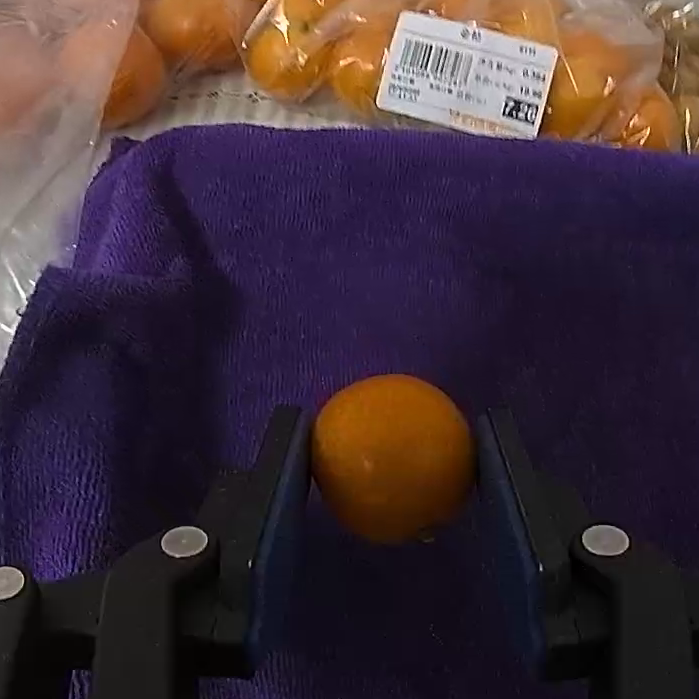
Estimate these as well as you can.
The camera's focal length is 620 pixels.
Query: Could you estimate how far the purple towel is from the camera?
Result: 7.0 inches
Query: How wide must the gripper open to fit around the fruit at (393, 447)?
Result: 1.2 inches
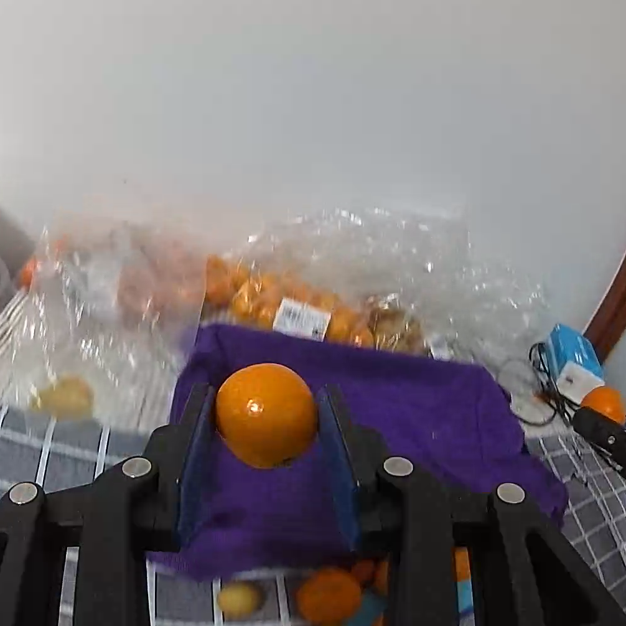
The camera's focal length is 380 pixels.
Query: Could you estimate how far the purple towel is from the camera?
Result: 14.3 inches
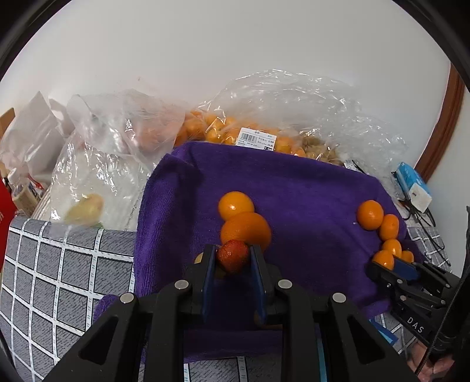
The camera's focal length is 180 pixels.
Query: Could you estimate how far the purple towel is from the camera?
Result: 8.7 inches
